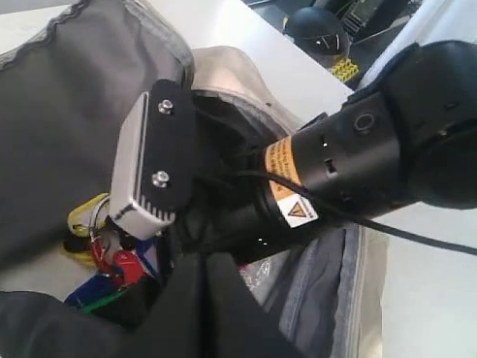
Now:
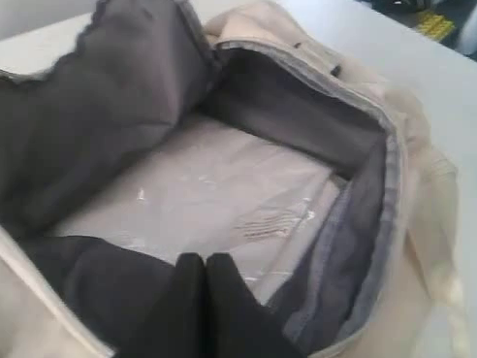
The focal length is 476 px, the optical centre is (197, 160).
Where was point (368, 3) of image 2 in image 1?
[291, 37]
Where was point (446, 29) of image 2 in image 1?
[351, 72]
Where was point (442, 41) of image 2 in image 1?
[348, 83]
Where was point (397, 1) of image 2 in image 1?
[317, 41]
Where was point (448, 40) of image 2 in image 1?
[353, 83]
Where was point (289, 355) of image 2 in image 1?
on the gripper
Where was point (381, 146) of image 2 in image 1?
hidden
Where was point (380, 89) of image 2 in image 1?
hidden
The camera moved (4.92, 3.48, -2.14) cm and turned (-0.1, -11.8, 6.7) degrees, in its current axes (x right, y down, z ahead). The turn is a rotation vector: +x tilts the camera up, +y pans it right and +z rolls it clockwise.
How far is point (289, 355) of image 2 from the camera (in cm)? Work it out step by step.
In image 1: it moves with the camera, so can't triangulate
Estimated depth ≈ 7.4 cm
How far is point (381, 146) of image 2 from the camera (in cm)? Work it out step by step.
In image 1: hidden, so can't triangulate
Estimated depth ≈ 36.8 cm
